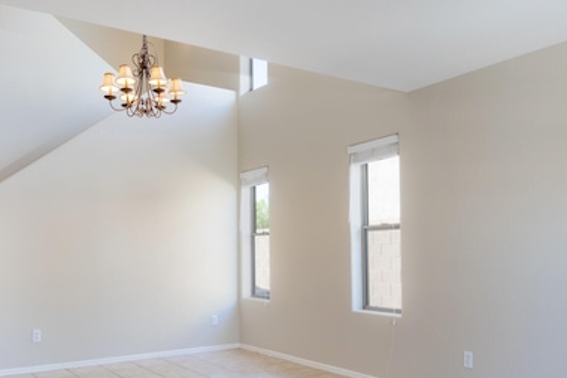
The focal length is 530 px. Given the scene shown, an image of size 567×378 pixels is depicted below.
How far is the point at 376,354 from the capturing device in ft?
15.9

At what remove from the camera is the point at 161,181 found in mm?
6359

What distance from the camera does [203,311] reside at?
6.47 metres

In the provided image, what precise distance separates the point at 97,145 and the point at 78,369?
2.45 m

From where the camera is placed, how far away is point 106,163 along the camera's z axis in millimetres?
6014

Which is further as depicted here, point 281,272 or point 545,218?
point 281,272

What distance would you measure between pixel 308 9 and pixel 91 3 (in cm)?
120

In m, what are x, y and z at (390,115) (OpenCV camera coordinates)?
(0.97, -0.65, 4.94)

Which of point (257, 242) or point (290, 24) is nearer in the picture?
point (290, 24)

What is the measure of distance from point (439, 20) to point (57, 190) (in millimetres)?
4229

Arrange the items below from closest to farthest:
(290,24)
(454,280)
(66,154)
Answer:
(290,24) → (454,280) → (66,154)

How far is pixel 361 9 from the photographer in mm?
3136

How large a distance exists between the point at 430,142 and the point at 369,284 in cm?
150

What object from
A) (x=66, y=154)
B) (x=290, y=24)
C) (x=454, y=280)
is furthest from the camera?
(x=66, y=154)

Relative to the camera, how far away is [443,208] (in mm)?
4374

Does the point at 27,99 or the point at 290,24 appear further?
the point at 27,99

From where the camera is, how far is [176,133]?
6542 mm

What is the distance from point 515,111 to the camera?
394 centimetres

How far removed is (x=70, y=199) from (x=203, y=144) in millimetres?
1776

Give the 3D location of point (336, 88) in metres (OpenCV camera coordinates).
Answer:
(0.54, -1.00, 5.55)

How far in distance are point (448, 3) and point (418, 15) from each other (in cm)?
19

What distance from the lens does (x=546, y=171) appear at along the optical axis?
3.71 m

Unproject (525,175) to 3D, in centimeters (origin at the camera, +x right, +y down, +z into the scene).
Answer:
(171, -9, 383)
